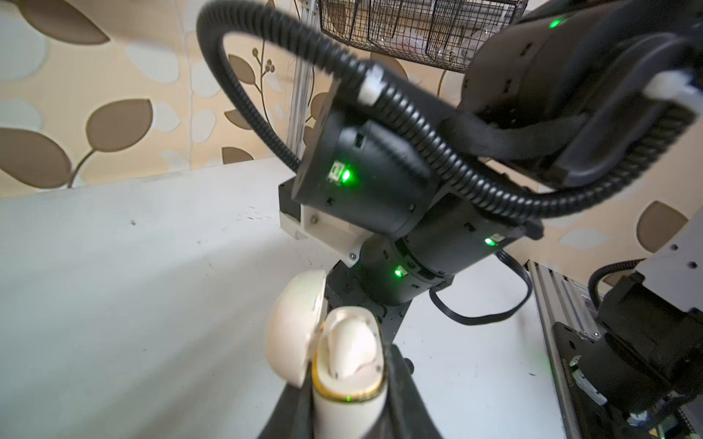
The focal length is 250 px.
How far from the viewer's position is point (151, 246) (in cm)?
32.3

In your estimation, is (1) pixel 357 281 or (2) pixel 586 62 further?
(1) pixel 357 281

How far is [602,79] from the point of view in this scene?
0.09 m

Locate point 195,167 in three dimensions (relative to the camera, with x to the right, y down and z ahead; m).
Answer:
(-0.362, -0.113, 0.569)

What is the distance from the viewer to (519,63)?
0.11 m

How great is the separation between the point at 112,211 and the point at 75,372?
245 millimetres

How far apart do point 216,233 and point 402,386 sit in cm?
38.4

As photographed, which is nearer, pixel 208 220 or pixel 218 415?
pixel 218 415

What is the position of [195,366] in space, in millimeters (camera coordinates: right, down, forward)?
(-139, 123, 219)

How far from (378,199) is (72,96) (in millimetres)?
530

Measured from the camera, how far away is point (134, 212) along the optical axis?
1.214 feet

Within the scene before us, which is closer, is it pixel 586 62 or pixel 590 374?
pixel 586 62

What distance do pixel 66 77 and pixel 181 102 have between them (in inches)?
6.20

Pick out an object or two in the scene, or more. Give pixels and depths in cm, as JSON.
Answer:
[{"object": "charging case", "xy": [344, 416], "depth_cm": 6.1}]

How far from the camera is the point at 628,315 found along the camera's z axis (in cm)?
24.9

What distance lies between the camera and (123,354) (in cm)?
21.3

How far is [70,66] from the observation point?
35.6 cm

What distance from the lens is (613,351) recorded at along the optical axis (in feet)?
0.89
